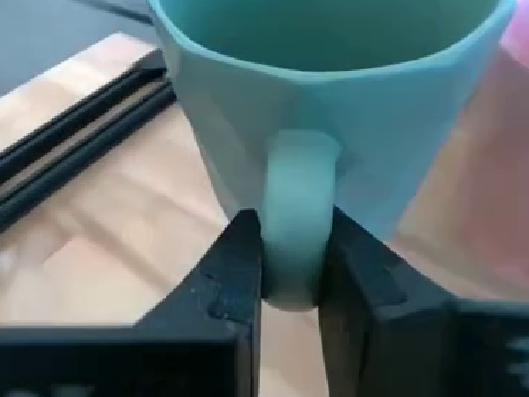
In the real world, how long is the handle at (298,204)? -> I'd put the handle at (298,204) at 3.7 centimetres.
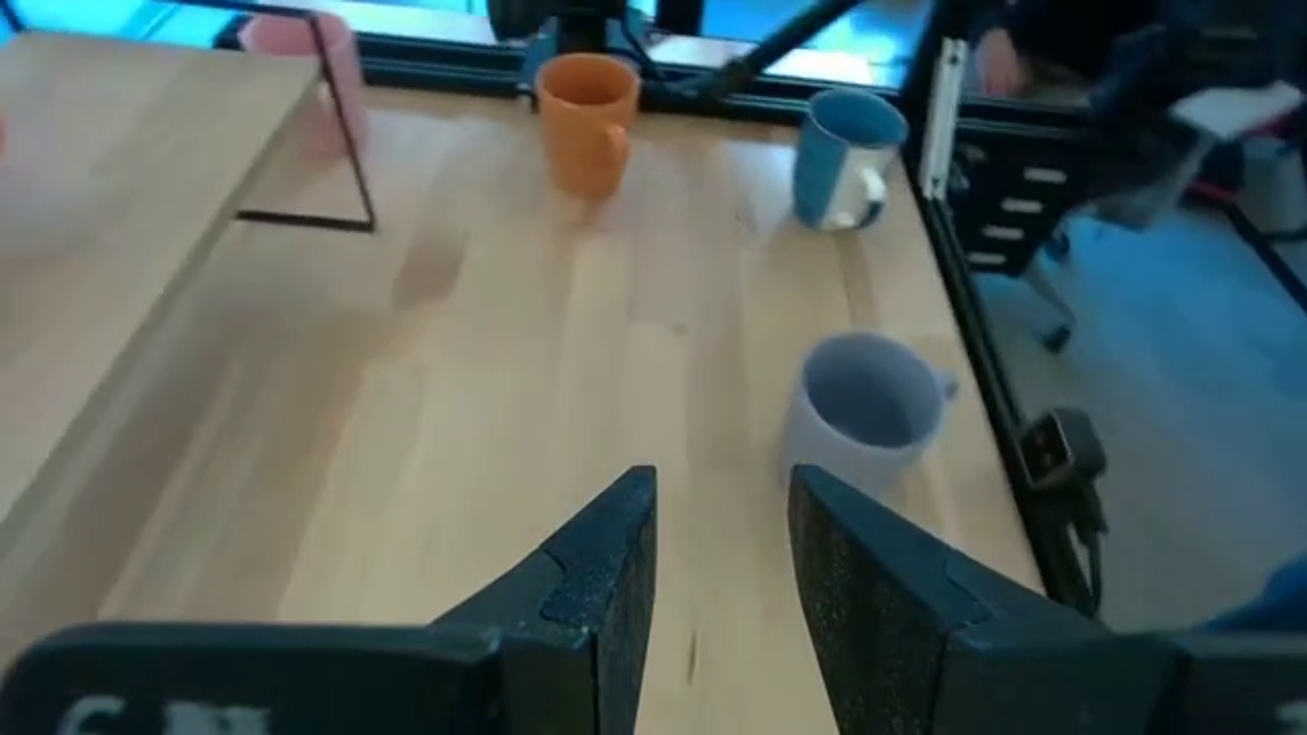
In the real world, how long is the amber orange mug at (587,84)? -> I'd put the amber orange mug at (587,84) at 12.3 centimetres.
